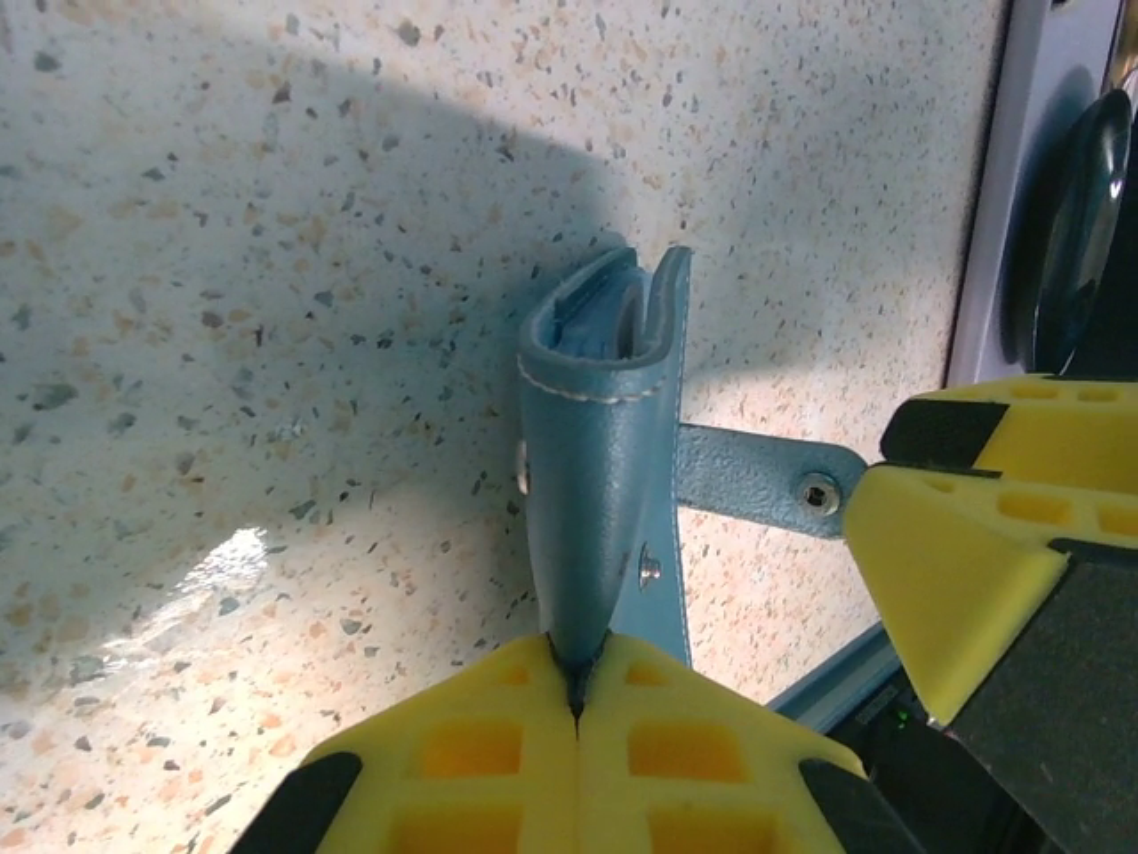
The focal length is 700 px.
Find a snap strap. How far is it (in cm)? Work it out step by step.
Pixel: (758, 481)
Edges: (759, 524), (774, 438)
Size in the image = sqrt((774 - 759)**2 + (524 - 438)**2) = 87 px
Actual size ~ 1.8 cm
Distance from the camera = focal length * actual size / size in the image = 700 * 1.8 / 87 = 14.5 cm
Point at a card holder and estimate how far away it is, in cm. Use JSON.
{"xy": [596, 447], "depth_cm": 7.4}
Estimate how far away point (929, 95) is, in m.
0.238
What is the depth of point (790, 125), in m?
0.181
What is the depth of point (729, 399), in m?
0.194
